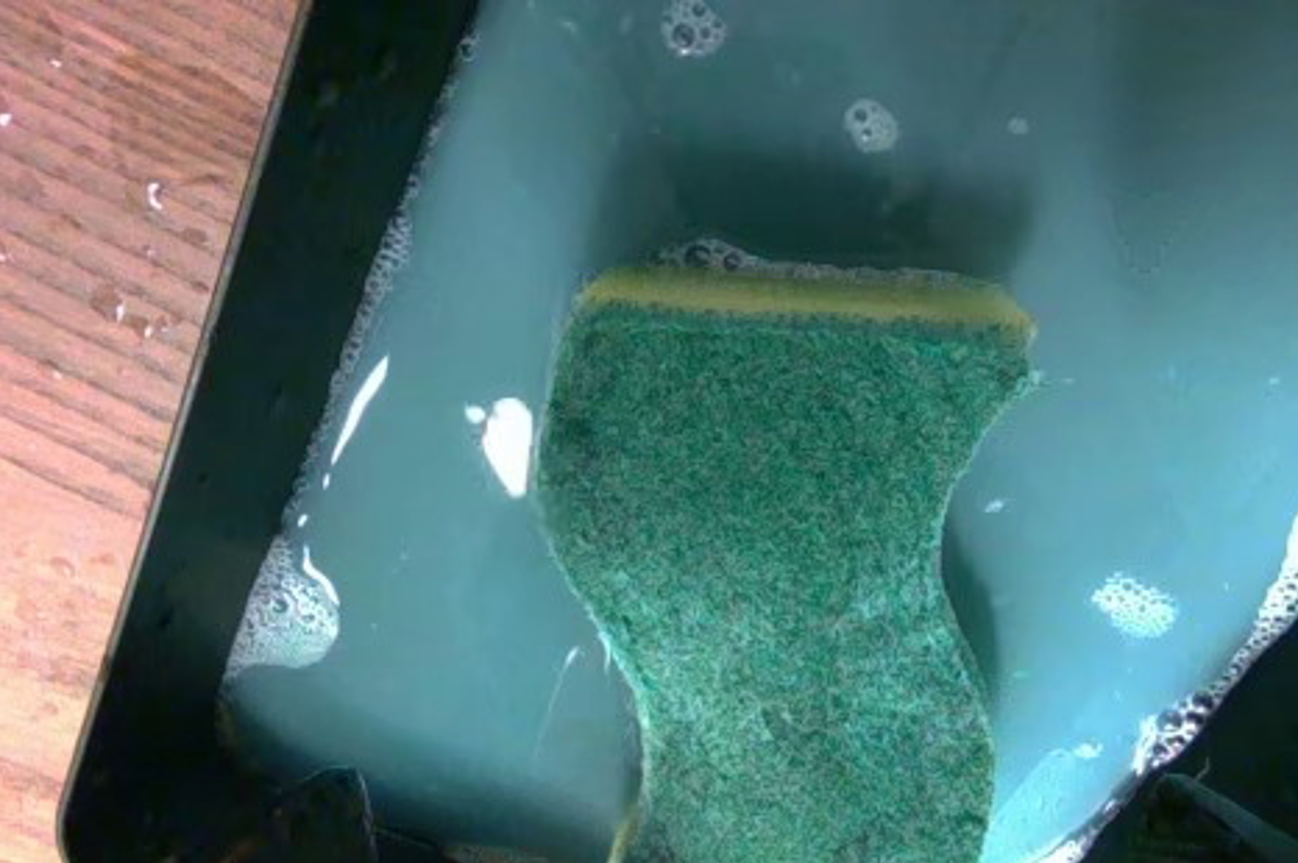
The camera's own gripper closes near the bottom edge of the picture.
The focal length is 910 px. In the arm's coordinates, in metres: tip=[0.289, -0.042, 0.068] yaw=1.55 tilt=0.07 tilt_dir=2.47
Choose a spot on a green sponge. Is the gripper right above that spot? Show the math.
Green sponge: pixel (778, 405)
Where the gripper would land: (735, 602)
Offset right in the image: about 0.005 m
Offset up in the image: about 0.032 m
Image right, in the arm's axes = (cos(yaw), sin(yaw)) = (cos(1.55), sin(1.55)) = (0.021, 1.000)
Image up, in the arm's axes = (-sin(yaw), cos(yaw)) = (-1.000, 0.021)
Move = offset right * image right + offset up * image up = 0.005 * (0.021, 1.000) + 0.032 * (-1.000, 0.021) = (-0.032, 0.006) m
Goal = tip + move = (0.289, -0.042) + (-0.032, 0.006) = (0.257, -0.036) m
Distance to move = sqrt((-0.032)^2 + 0.006^2) = 0.033 m
Lined up (within 0.02 m)? 0.033 >= 0.02, so no
